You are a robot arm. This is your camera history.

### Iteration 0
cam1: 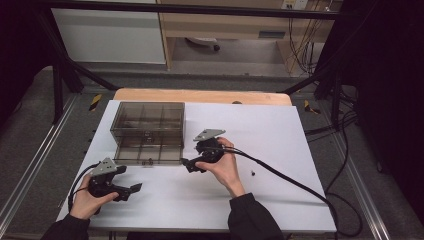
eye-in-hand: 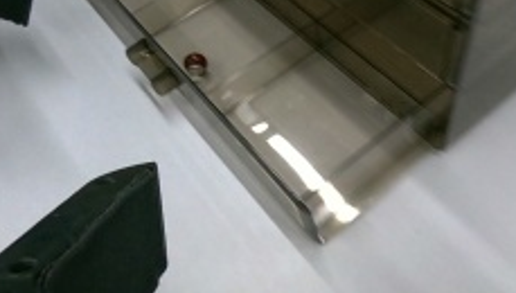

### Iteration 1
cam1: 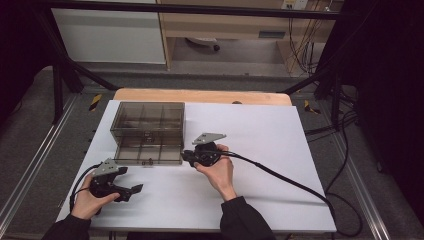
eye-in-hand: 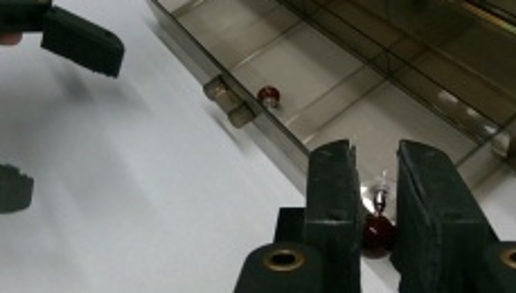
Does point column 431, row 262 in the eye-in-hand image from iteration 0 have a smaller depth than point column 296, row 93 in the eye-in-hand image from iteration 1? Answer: yes

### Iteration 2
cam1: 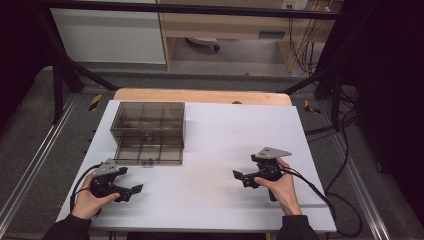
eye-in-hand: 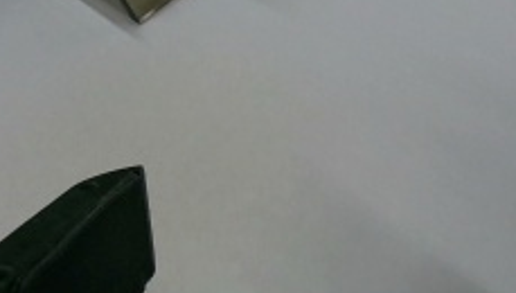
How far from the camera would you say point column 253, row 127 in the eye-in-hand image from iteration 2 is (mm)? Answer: about 201 millimeters
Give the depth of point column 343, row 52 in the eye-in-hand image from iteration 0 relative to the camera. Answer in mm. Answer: about 224 millimeters
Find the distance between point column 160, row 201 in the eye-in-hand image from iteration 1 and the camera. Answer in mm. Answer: about 237 millimeters
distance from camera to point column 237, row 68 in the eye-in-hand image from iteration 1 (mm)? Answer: about 279 millimeters
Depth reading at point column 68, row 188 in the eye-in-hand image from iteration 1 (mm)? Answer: about 259 millimeters
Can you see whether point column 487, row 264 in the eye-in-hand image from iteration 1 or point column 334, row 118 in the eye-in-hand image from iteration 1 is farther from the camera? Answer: point column 334, row 118 in the eye-in-hand image from iteration 1
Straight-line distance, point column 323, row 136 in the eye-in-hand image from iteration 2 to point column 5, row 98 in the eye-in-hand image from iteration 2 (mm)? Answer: about 163 millimeters
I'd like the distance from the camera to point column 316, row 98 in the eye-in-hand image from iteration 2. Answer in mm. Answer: about 202 millimeters
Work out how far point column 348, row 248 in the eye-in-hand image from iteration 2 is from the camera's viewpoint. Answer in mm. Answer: about 156 millimeters
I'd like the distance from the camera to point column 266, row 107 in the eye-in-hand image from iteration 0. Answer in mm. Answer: about 231 millimeters
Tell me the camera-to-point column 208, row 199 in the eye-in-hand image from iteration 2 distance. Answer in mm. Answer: about 184 millimeters
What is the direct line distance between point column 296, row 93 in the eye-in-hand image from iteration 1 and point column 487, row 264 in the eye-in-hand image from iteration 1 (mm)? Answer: about 196 millimeters
